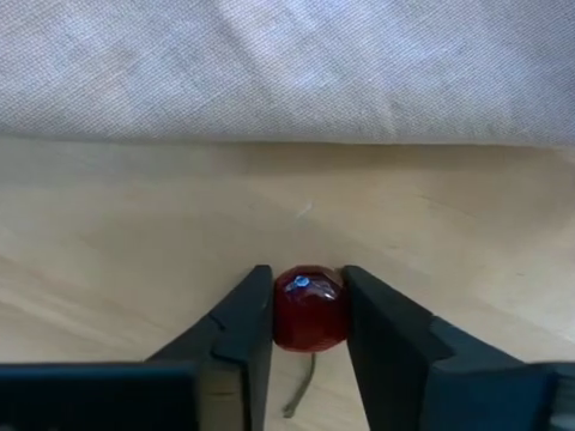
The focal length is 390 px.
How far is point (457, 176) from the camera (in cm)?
10.1
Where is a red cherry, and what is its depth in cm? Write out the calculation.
Position in the image: (313, 305)
Edges: (312, 266), (312, 351)
Apparent size = 351 − 266 = 85 px
Physical size ≈ 2.1 cm
Depth = focal length × physical size / apparent size = 390 × 2.1 / 85 = 9.6 cm
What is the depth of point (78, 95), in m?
0.079
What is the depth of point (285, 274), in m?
0.097
